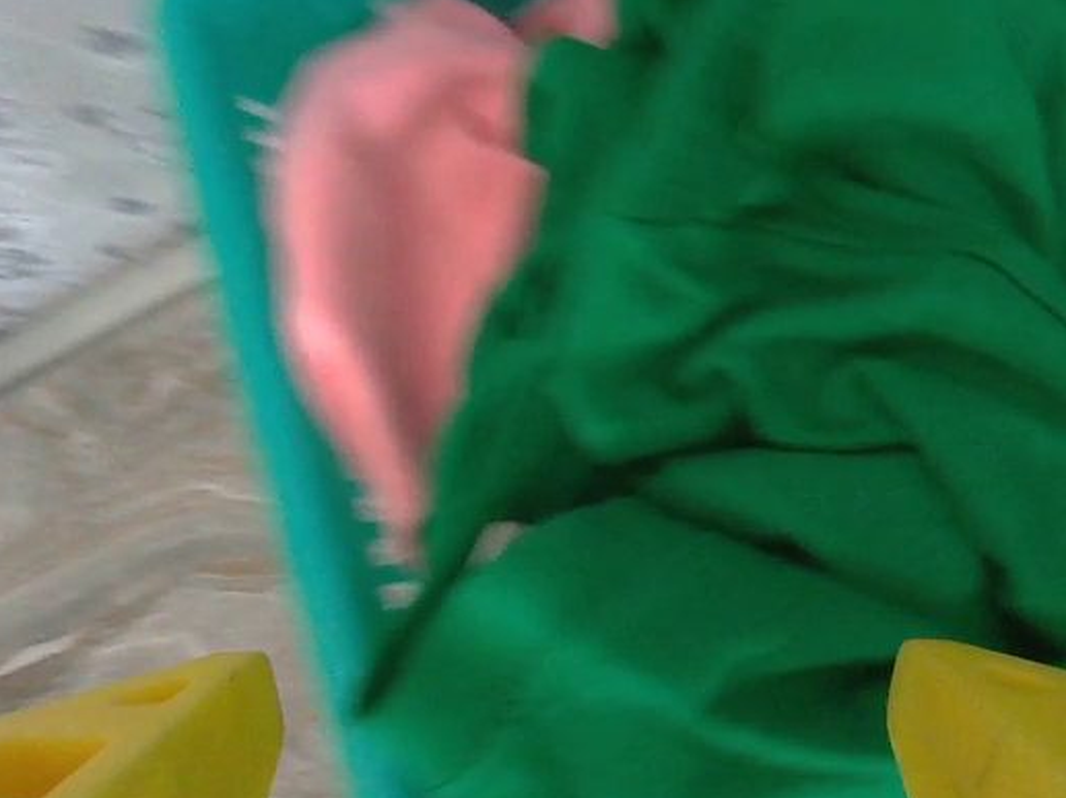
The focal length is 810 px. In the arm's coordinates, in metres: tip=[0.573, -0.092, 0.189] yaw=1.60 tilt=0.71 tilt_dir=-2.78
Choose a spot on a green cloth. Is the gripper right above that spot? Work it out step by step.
Green cloth: pixel (854, 357)
Spot straight below the gripper: (646, 652)
Offset right in the picture ≈ 0.036 m
Offset up in the picture ≈ 0.047 m
Picture right, in the arm's axes = (cos(yaw), sin(yaw)) = (cos(1.60), sin(1.60)) = (-0.029, 1.000)
Picture up, in the arm's axes = (-sin(yaw), cos(yaw)) = (-1.000, -0.029)
Move = offset right · picture right + offset up · picture up = 0.036 · (-0.029, 1.000) + 0.047 · (-1.000, -0.029) = (-0.048, 0.035) m
Goal = tip + move = (0.573, -0.092) + (-0.048, 0.035) = (0.525, -0.057) m
Distance to move = √((-0.048)² + 0.035²) = 0.059 m
Lined up (within 0.02 m)? 0.059 ≥ 0.02, so no
